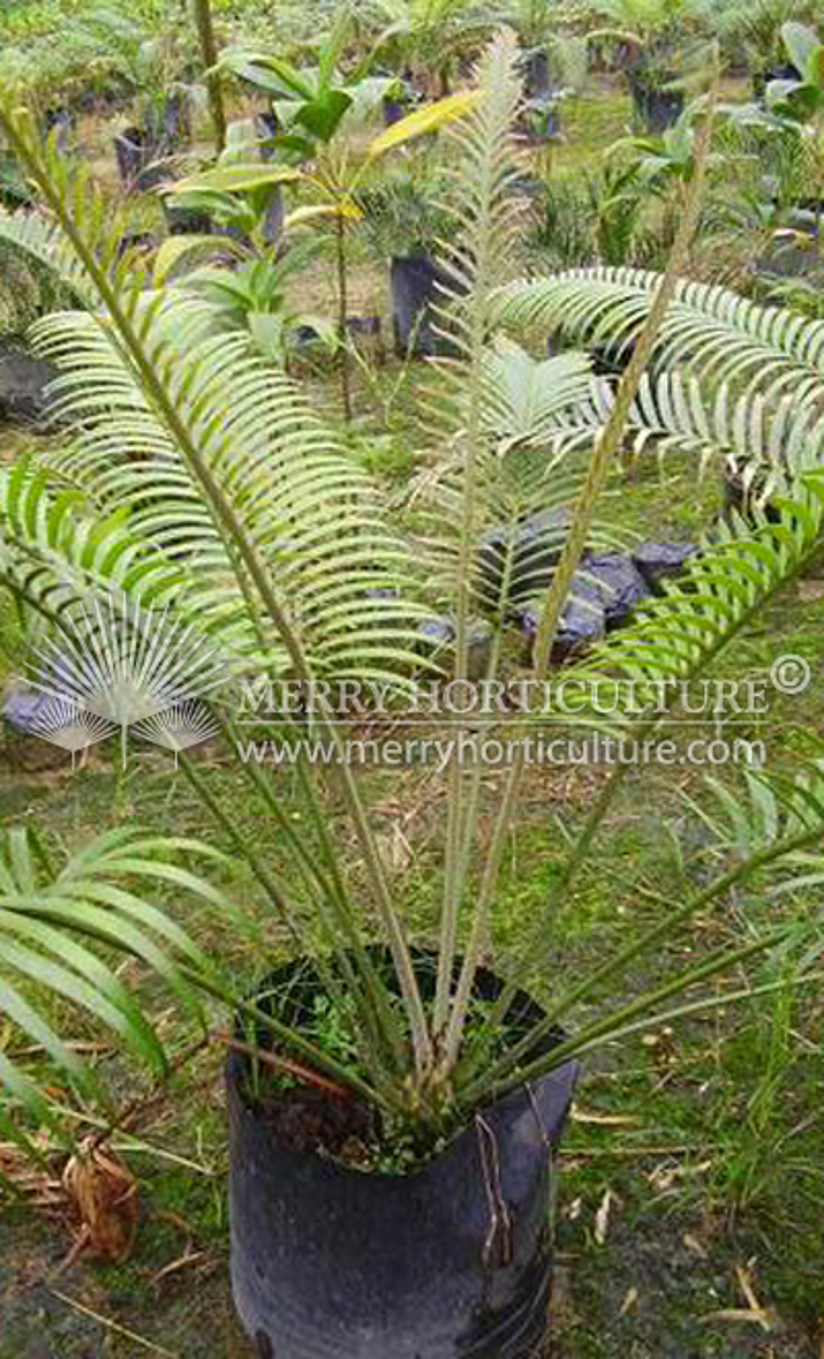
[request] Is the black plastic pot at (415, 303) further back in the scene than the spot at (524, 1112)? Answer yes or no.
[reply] Yes.
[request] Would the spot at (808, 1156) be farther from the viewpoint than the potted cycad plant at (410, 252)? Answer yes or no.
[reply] No.
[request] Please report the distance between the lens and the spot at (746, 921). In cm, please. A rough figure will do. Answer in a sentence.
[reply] The spot at (746, 921) has a depth from the camera of 279 cm.
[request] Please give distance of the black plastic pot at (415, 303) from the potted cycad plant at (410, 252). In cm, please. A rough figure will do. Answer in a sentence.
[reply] The straight-line distance between the black plastic pot at (415, 303) and the potted cycad plant at (410, 252) is 11 cm.
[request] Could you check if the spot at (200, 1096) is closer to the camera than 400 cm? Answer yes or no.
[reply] Yes.
